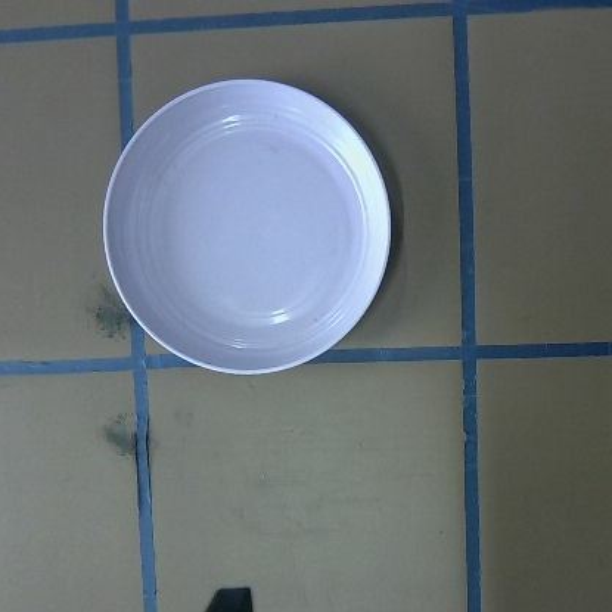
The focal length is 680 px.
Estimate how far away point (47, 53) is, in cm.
49.0
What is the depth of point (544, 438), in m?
0.48
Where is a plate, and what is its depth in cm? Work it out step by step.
Pixel: (247, 223)
Edges: (247, 80), (247, 373)
Span in pixels = 373 − 80 = 293 px
True span ≈ 19.9 cm
Depth = focal length × true span ÷ span in pixels = 680 × 19.9 ÷ 293 = 46.2 cm
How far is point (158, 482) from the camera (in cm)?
50.3
